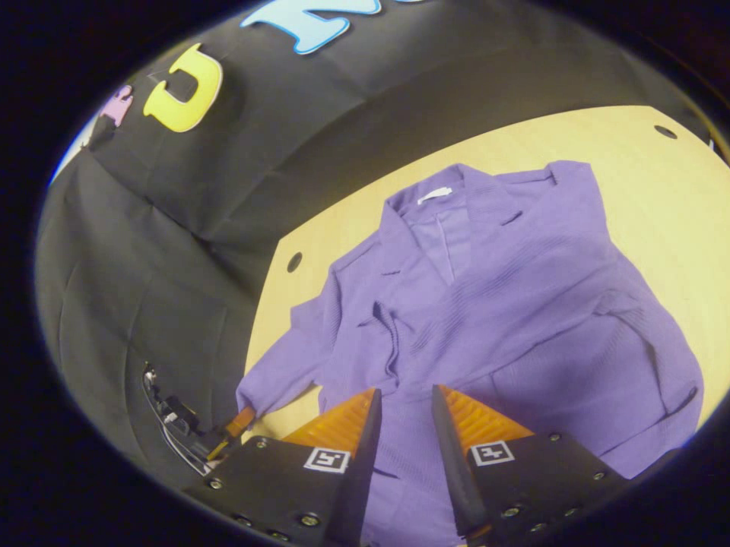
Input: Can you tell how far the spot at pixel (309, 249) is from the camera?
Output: roughly 557 mm
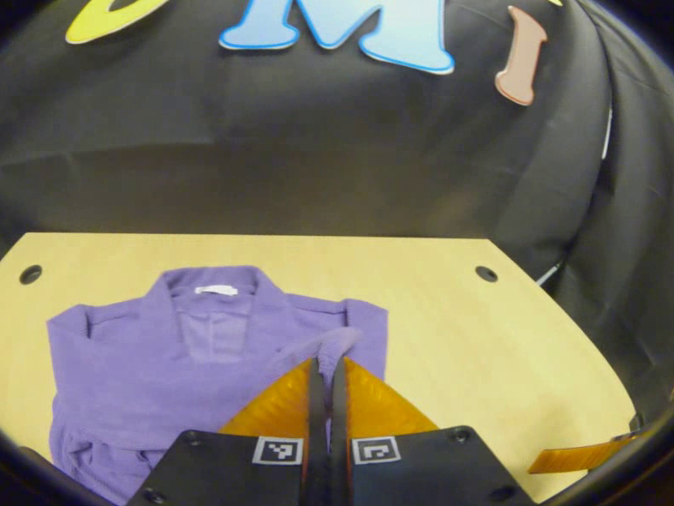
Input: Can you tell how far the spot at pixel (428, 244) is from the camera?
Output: roughly 554 mm
